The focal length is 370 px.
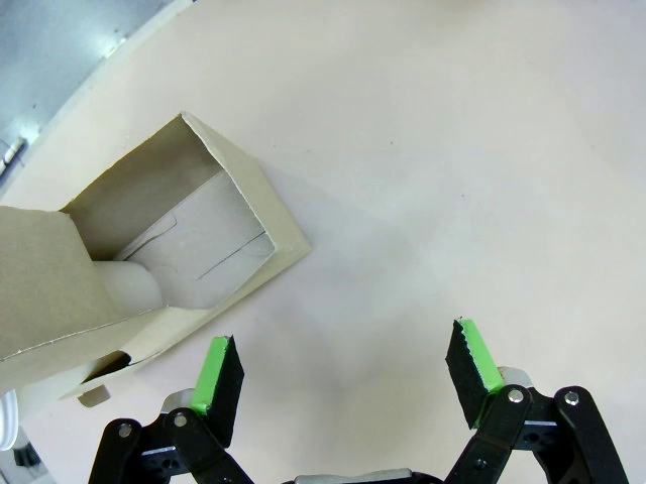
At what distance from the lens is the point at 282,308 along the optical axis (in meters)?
0.241

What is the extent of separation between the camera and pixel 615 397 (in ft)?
0.656

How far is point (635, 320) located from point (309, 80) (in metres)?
0.308

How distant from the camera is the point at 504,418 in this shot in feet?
0.252

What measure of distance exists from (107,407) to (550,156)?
0.406 metres

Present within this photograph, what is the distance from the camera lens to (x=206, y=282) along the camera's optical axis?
0.250m

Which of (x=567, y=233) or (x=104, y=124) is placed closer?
(x=567, y=233)

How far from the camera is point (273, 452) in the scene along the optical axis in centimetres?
23.6

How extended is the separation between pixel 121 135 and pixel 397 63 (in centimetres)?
23.1

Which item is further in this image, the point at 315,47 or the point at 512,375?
the point at 315,47

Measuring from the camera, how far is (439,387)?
0.730ft

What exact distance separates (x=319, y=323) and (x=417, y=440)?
4.23 inches

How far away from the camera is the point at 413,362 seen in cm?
22.6

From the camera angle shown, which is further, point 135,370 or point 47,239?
point 135,370

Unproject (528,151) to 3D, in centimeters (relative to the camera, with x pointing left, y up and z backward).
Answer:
(-14.3, 6.7, -22.2)

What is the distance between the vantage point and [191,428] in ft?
0.277

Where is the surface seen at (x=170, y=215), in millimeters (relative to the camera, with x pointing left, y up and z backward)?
(114, 24, -258)
